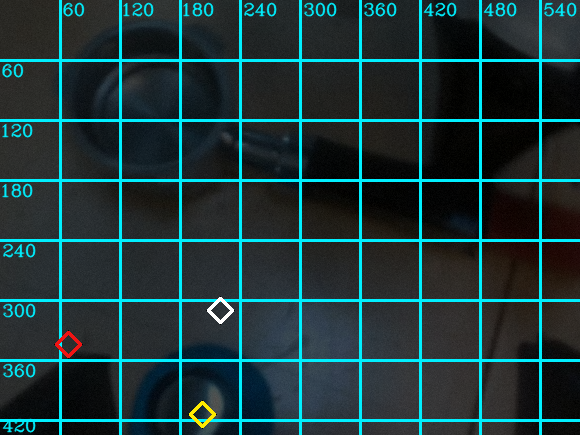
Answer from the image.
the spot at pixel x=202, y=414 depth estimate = 21.1 cm.
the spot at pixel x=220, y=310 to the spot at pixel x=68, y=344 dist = 5.7 cm.
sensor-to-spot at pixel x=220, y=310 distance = 24.9 cm.
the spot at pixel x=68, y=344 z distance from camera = 24.1 cm.
